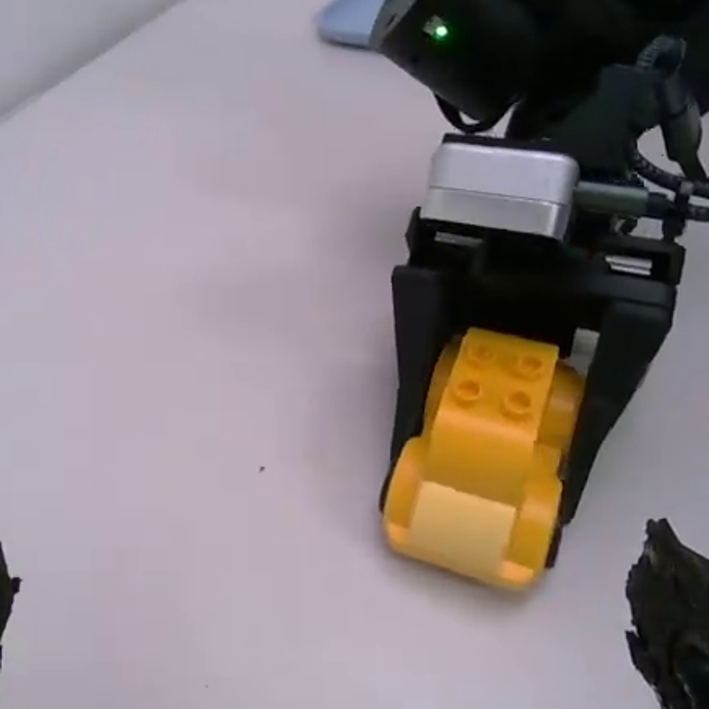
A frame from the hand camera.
| the taxi len | 84 mm. |
| the taxi width | 52 mm. |
